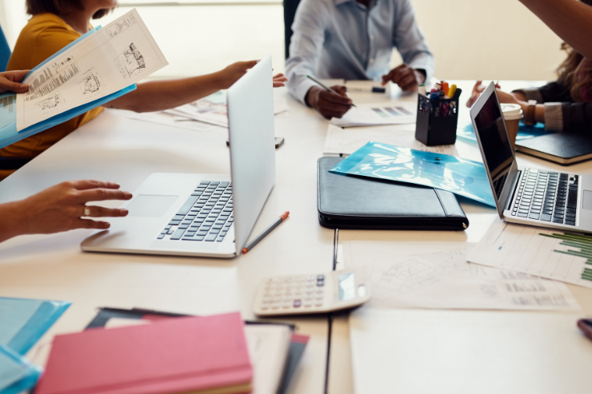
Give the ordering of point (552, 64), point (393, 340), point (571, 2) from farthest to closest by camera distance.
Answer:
point (552, 64), point (571, 2), point (393, 340)

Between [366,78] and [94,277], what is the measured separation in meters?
1.78

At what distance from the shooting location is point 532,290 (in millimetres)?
764

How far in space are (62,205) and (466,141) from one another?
3.40ft

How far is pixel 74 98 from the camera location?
1107mm

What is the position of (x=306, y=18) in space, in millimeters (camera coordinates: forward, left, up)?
(2110, -43, 728)

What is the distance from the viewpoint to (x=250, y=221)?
911 millimetres

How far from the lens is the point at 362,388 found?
56 cm

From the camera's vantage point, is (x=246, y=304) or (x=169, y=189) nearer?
(x=246, y=304)

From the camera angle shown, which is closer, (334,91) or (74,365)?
(74,365)

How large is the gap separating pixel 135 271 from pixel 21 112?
0.57m

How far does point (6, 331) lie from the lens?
0.66 metres

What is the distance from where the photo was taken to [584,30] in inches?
49.5

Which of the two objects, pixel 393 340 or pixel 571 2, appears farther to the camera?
pixel 571 2

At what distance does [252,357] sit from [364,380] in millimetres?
126

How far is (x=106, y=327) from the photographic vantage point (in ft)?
2.12

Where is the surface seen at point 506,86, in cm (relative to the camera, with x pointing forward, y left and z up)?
(190, -76, 40)

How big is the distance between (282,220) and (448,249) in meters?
0.30

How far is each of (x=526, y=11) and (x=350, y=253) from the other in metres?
3.54

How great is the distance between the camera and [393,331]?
0.66m

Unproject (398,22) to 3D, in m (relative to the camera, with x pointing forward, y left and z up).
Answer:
(2.30, -0.45, 0.77)

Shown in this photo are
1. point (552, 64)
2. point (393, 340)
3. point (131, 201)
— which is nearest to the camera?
point (393, 340)

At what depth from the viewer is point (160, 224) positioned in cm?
93
